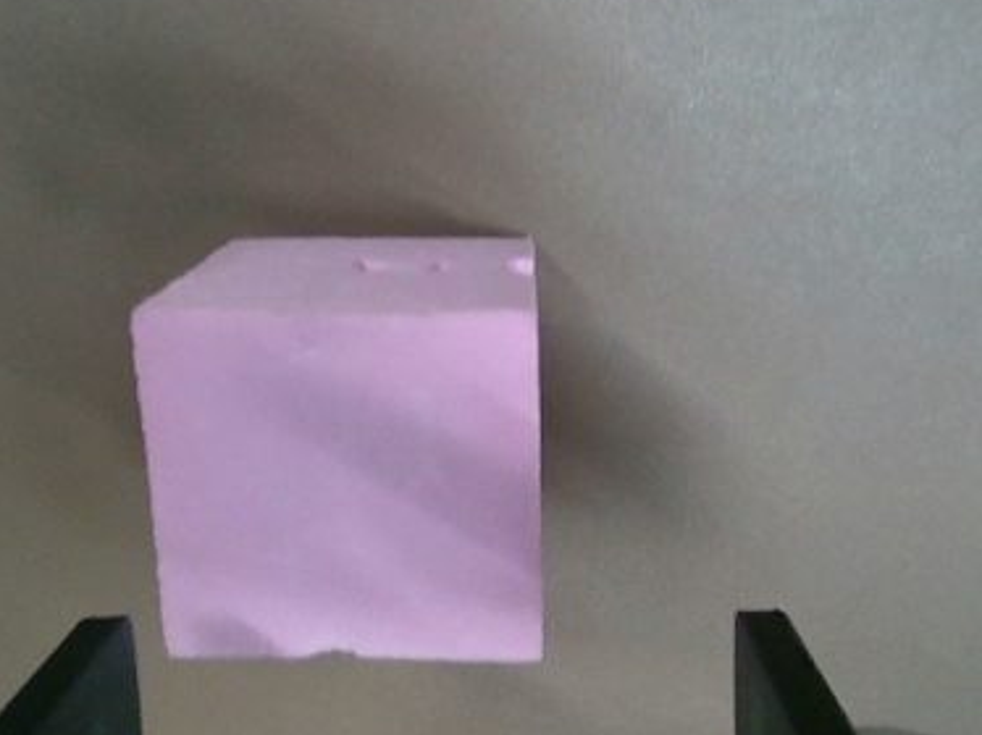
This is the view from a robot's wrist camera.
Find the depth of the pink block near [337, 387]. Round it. 15 centimeters
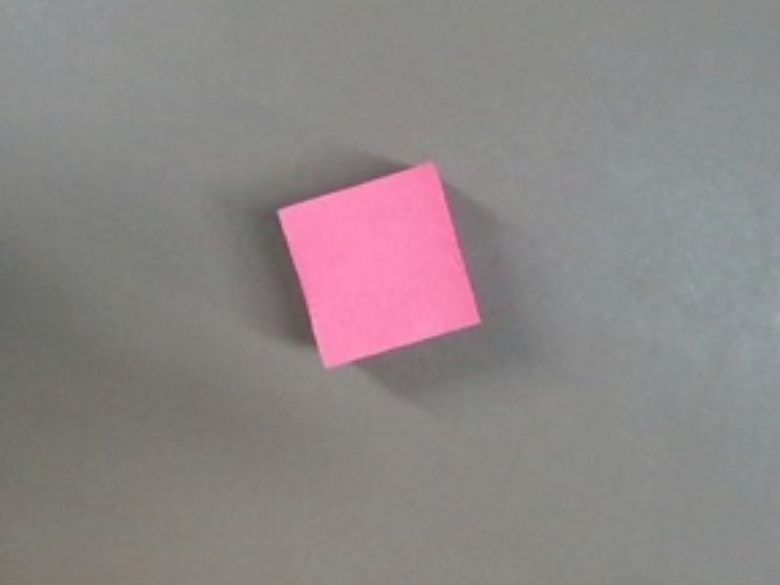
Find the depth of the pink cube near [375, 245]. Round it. 37 centimeters
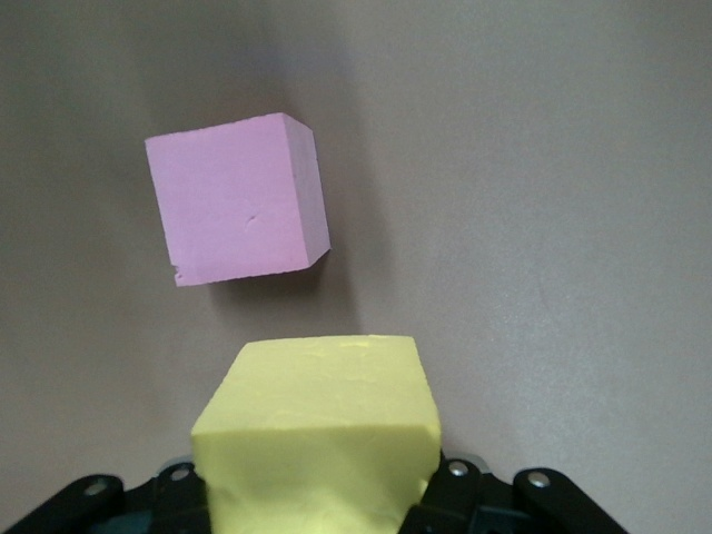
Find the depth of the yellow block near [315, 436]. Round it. 11 centimeters
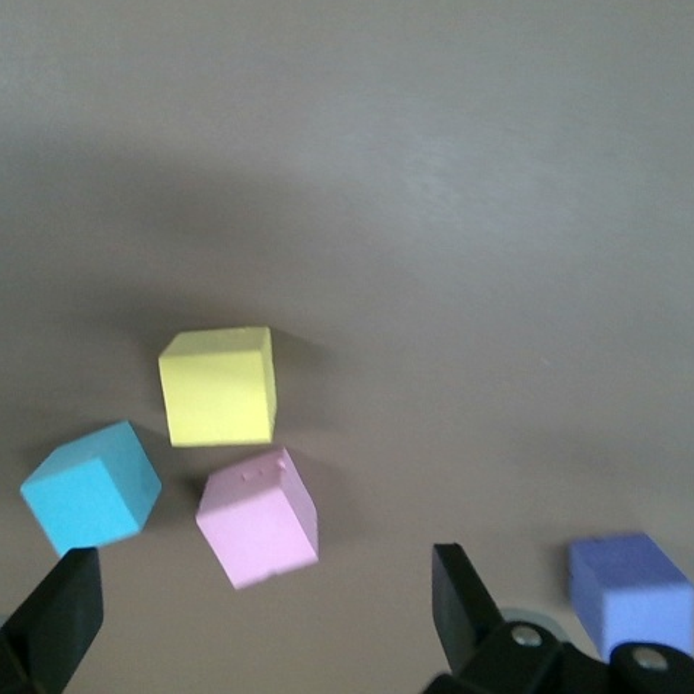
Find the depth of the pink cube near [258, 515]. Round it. 36 centimeters
